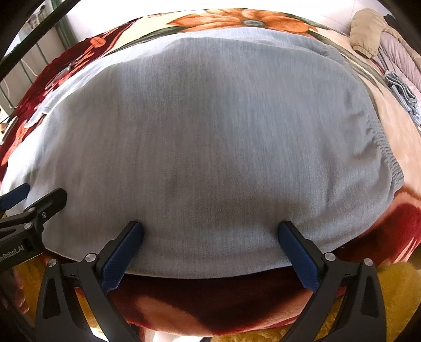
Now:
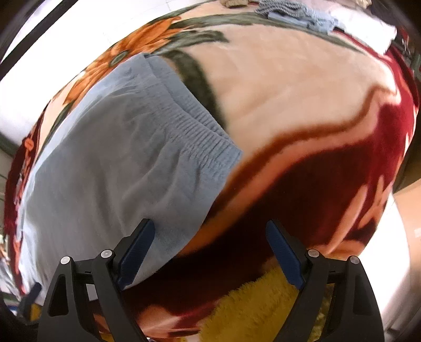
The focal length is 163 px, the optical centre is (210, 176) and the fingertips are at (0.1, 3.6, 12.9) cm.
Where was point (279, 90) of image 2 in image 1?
[403, 153]
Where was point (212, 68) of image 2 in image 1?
[380, 109]
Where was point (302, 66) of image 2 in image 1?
[411, 147]
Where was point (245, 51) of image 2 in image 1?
[392, 111]
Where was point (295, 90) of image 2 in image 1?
[409, 160]
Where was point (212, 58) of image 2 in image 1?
[379, 100]
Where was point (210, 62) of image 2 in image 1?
[378, 102]
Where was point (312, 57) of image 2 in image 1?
[415, 144]
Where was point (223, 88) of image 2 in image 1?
[387, 132]
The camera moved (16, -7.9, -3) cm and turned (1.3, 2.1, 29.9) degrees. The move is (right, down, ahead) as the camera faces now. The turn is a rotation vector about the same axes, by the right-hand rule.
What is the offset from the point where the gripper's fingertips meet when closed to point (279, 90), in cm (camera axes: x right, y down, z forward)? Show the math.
Same point in image 1: (403, 153)
Lens distortion: too large to triangulate
Depth ≈ 13.8 cm
Right of the camera ≈ 6.9 cm
Down from the camera ≈ -8.8 cm
Offset = (right, down, depth) − fingertips = (6.9, -8.8, 13.8) − (0.1, 3.6, 12.9) = (6.8, -12.4, 0.9) cm
Between the fingers? no
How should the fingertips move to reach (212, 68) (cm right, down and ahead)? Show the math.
Same point in image 1: (380, 109)
Lens distortion: too large to triangulate
Depth ≈ 15.7 cm
Right of the camera ≈ 0.2 cm
Down from the camera ≈ -12.4 cm
Offset = (right, down, depth) − fingertips = (0.2, -12.4, 15.7) − (0.1, 3.6, 12.9) = (0.1, -16.0, 2.8) cm
Between the fingers? no
